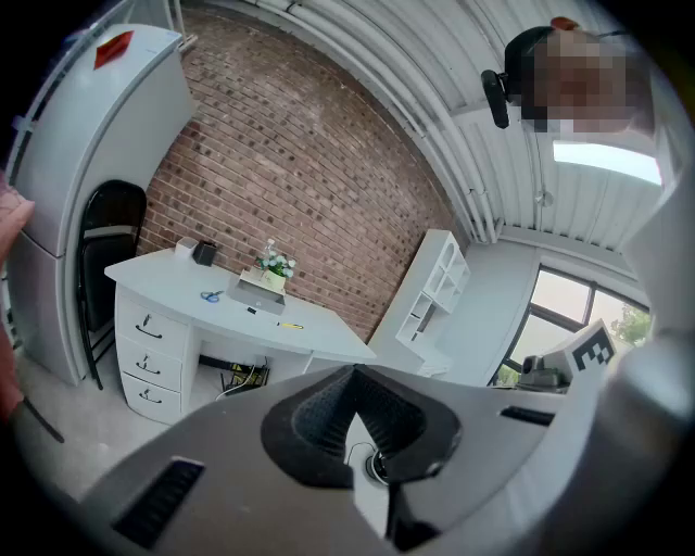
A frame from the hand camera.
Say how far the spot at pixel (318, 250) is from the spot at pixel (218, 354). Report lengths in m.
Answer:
about 1.047 m
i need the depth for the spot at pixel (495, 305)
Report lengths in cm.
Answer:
about 165.5 cm
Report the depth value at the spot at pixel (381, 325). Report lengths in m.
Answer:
about 1.598 m
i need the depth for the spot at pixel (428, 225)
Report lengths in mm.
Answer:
about 1697 mm
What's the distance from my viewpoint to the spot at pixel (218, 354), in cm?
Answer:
about 90.3 cm
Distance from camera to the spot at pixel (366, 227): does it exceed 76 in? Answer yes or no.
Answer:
no
